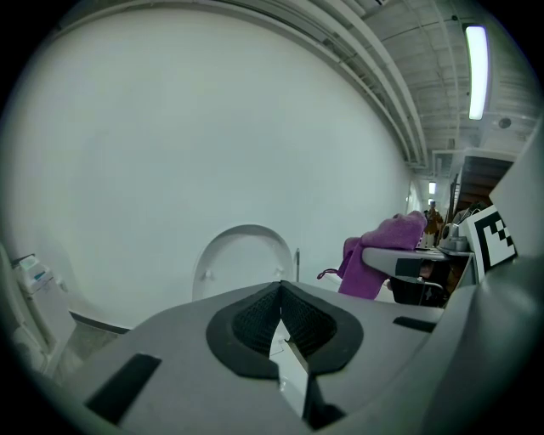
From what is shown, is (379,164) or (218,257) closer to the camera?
(218,257)

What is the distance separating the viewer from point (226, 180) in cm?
63.1

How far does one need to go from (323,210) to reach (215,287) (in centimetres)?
87.2

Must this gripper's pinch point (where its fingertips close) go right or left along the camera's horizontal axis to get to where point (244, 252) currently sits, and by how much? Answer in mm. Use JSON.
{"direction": "left", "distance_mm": 120}

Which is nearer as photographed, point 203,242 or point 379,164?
point 203,242

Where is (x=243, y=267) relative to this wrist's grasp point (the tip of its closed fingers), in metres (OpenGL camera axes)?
(-0.125, -0.129, -0.329)

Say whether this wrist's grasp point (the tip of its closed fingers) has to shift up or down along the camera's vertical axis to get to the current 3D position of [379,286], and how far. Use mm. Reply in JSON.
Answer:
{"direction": "down", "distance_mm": 38}

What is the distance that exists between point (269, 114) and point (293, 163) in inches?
13.44

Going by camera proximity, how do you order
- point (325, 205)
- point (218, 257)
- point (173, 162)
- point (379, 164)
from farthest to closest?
point (379, 164)
point (325, 205)
point (173, 162)
point (218, 257)

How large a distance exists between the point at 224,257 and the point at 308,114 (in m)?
1.035

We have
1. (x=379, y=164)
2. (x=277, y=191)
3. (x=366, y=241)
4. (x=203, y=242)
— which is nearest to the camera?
(x=366, y=241)

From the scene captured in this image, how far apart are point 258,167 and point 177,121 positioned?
50.0cm

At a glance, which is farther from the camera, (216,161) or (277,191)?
(277,191)

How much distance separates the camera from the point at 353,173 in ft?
3.543

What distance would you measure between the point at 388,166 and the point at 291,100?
1.721 metres

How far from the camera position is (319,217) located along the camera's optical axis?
0.962 metres

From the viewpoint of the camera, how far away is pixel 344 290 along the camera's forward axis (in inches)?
6.50

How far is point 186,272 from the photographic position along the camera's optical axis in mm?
601

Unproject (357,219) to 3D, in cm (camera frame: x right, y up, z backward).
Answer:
(85.4, -3.1, -122.2)

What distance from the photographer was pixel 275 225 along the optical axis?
2.643 ft

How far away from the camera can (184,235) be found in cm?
57.7

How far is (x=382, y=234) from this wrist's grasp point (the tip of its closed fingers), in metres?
0.132

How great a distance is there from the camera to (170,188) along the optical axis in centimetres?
51.3

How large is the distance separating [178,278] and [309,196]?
3.201 feet

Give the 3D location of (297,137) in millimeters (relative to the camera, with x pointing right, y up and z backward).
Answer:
(144, 527, -766)

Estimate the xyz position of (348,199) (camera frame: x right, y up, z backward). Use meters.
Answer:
(0.664, 0.161, -1.093)

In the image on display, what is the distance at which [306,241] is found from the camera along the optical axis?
3.095 ft
